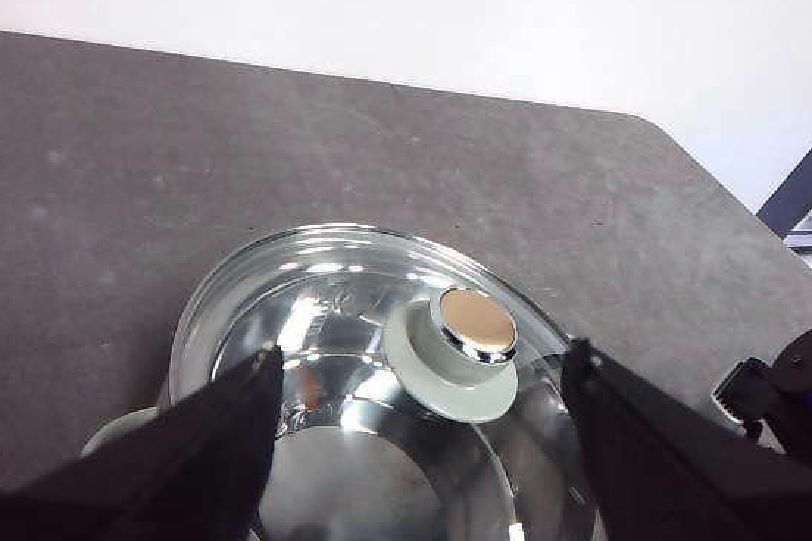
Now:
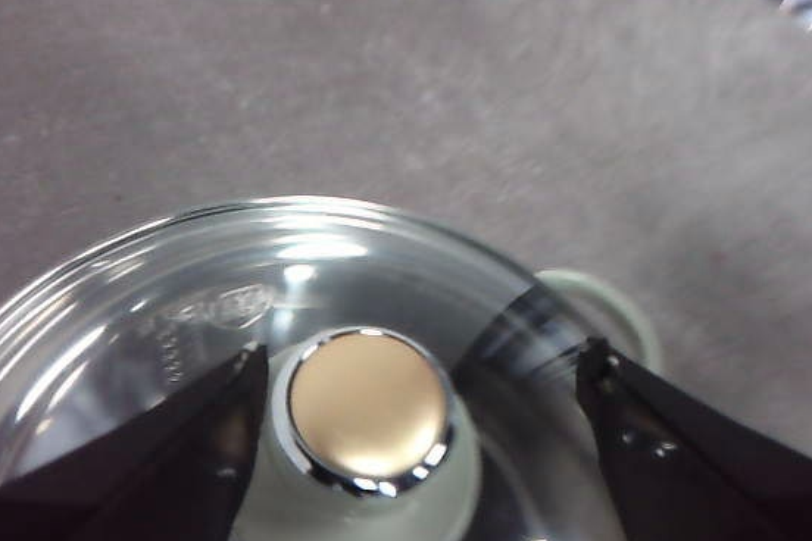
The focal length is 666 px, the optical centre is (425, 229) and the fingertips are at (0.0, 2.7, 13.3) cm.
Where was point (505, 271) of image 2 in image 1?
[538, 322]
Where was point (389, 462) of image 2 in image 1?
[484, 347]
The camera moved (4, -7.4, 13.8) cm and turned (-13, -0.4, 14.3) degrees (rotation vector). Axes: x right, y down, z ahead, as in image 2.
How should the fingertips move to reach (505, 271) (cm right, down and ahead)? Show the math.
Match in image 1: (538, 322)
Lens distortion: small
Without the rotation = (538, 322) rotated by (13, 0.4, -14.3) degrees = (543, 140)
Parallax in y = 140 - 271 = -131 px
Pixels from centre = 140 - 229 = -89 px
Depth = (focal length * move down - pixels from centre * move ahead) / parallax = (666 * (-7.4) - (-89) * 13.8) / (-131) = (-4928.4 - (-1228.2)) / (-131) = -3700.2 / (-131) = 28.2 cm
Right of the camera = (x - centre x) * depth / focal length = (505 - 425) * 28.2 / 666 = 3.4 cm
Down from the camera = (y - centre y) * depth / focal length = (271 - 229) * 28.2 / 666 = 1.8 cm
From the fingertips = (right, down, depth) - fingertips = (3.4, 1.8, 28.2) - (0.0, 2.7, 13.3) = (3.4, -0.9, 14.9) cm
If I closed now, would that point be between the fingertips? no
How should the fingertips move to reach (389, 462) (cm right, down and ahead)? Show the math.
Match in image 1: (484, 347)
Lens distortion: small
Without the rotation = (484, 347) rotated by (13, 0.4, -14.3) degrees = (496, 178)
Parallax in y = 178 - 462 = -284 px
Pixels from centre = 178 - 229 = -51 px
Depth = (focal length * move down - pixels from centre * move ahead) / parallax = (666 * (-7.4) - (-51) * 13.8) / (-284) = (-4928.4 - (-703.8)) / (-284) = -4224.6 / (-284) = 14.9 cm
Right of the camera = (x - centre x) * depth / focal length = (389 - 425) * 14.9 / 666 = -0.8 cm
Down from the camera = (y - centre y) * depth / focal length = (462 - 229) * 14.9 / 666 = 5.2 cm
From the fingertips = (right, down, depth) - fingertips = (-0.8, 5.2, 14.9) - (0.0, 2.7, 13.3) = (-0.8, 2.5, 1.6) cm
If I closed now, would that point be between the fingertips? no
